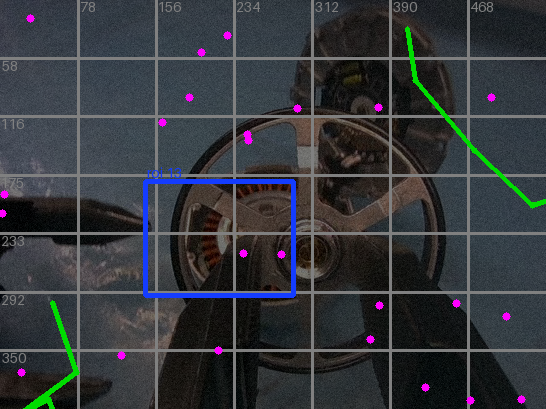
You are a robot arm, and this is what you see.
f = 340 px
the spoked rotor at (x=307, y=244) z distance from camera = 9.9 centimetres
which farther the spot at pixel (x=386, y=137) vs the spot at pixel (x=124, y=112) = the spot at pixel (x=124, y=112)
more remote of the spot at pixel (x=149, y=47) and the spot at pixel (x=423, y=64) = the spot at pixel (x=149, y=47)
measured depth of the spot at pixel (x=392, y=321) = 6.9 centimetres
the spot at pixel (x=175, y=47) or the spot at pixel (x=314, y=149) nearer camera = the spot at pixel (x=314, y=149)
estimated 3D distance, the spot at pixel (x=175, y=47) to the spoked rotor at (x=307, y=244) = 38.4 centimetres
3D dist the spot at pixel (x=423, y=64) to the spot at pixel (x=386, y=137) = 5.0 centimetres
